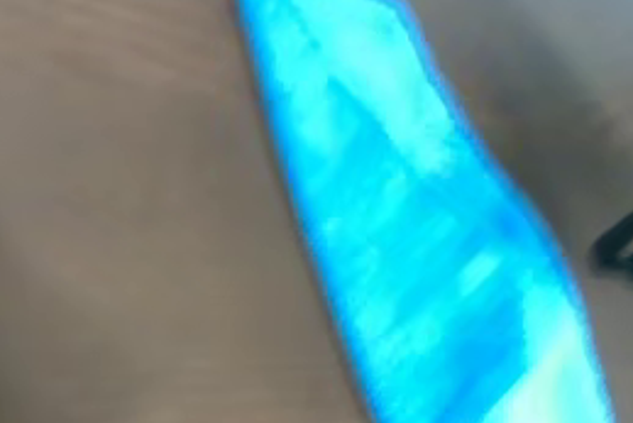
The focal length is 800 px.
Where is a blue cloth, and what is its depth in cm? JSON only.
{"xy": [450, 292], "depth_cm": 37.3}
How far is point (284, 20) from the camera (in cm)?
39.9
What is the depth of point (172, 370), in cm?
31.8
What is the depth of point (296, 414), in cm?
34.7
